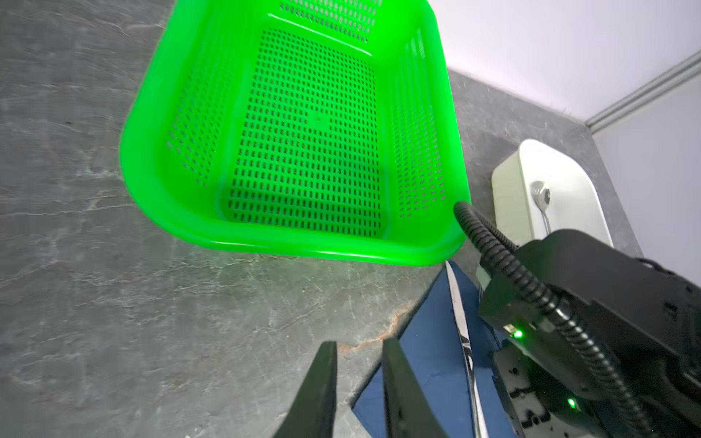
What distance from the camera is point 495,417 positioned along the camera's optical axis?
271 mm

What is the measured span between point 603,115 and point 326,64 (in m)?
0.743

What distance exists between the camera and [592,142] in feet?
2.027

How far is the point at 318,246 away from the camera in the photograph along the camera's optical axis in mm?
168

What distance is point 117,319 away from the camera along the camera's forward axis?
0.628 feet

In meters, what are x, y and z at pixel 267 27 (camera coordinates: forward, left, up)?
(0.343, 0.123, 0.246)

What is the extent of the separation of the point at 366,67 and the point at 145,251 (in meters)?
0.365

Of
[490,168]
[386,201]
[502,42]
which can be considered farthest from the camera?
[502,42]

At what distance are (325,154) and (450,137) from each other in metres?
0.144

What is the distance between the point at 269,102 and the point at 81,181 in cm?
19.0

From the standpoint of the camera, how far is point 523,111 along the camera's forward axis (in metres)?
0.539

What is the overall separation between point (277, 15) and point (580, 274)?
431 mm

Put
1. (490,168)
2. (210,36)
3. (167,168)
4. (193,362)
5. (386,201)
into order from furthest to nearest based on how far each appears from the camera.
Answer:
(490,168) > (386,201) > (210,36) > (193,362) > (167,168)

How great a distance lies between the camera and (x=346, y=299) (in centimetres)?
26.0

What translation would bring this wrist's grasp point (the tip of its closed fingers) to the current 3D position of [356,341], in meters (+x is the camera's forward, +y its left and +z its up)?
(0.155, -0.003, -0.068)

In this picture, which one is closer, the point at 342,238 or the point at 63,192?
the point at 342,238

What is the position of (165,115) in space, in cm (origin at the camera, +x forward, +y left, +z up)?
(16.6, 12.8, 6.3)

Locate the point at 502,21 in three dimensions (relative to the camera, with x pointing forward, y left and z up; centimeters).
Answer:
(43.7, -26.3, 32.3)

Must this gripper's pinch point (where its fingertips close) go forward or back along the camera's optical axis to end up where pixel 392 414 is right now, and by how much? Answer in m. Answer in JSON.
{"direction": "back", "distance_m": 0.031}

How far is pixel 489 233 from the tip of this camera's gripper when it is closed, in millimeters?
96

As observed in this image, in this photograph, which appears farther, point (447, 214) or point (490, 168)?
point (490, 168)

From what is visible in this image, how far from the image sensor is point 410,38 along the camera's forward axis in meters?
0.344

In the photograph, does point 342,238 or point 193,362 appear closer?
point 342,238

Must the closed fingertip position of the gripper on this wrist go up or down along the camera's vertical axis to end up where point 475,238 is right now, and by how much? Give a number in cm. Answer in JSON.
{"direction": "up", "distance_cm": 3.9}

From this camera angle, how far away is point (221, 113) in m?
0.256

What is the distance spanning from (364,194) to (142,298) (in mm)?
231

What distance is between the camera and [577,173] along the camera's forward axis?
1.348 feet
